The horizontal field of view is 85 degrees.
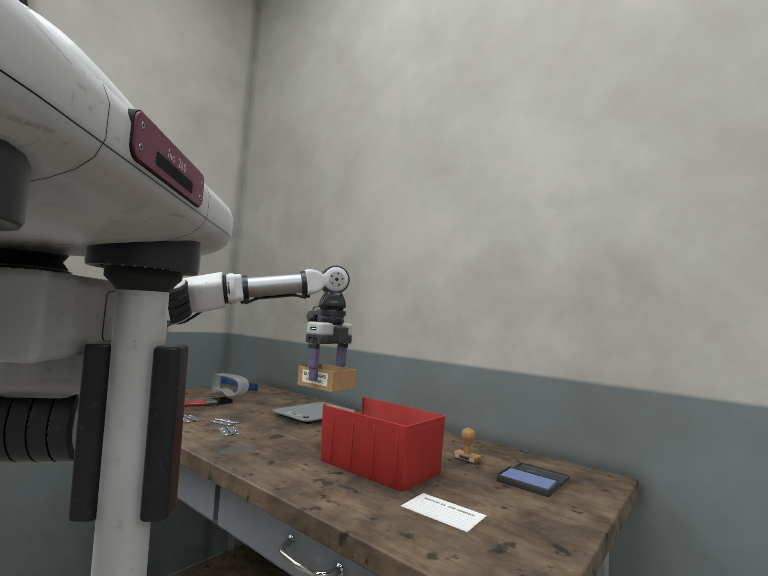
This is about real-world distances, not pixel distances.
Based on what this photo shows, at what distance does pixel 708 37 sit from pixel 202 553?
2.622 m

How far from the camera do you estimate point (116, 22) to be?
167.9 centimetres

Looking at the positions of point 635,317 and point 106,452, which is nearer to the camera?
point 106,452

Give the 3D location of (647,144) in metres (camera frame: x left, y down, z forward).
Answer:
(-0.634, -0.345, 1.012)

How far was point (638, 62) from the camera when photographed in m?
1.041

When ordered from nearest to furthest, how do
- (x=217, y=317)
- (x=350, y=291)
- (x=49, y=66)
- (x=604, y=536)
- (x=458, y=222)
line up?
(x=49, y=66) → (x=604, y=536) → (x=458, y=222) → (x=350, y=291) → (x=217, y=317)

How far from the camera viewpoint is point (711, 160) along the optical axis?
931 mm

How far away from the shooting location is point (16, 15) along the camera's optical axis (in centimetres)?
16.4

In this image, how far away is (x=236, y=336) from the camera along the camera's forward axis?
2019 mm

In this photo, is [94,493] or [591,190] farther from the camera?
[591,190]

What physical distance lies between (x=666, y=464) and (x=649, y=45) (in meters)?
0.989

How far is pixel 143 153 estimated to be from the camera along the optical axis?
265 mm

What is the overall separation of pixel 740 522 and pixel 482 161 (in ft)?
3.443

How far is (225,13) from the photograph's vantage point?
2045 mm

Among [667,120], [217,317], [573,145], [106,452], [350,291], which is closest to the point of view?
[106,452]

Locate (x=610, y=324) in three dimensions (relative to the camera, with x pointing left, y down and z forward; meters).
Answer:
(-0.552, 0.089, 1.024)

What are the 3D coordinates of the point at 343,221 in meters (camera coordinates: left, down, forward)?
(0.158, -0.259, 1.637)

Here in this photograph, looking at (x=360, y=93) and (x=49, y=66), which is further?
(x=360, y=93)

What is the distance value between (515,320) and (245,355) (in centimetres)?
130.0

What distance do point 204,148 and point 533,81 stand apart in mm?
1481

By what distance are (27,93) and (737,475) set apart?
1.194m

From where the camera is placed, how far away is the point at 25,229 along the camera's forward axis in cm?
32.0

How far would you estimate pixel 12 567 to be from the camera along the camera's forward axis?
4.742 feet
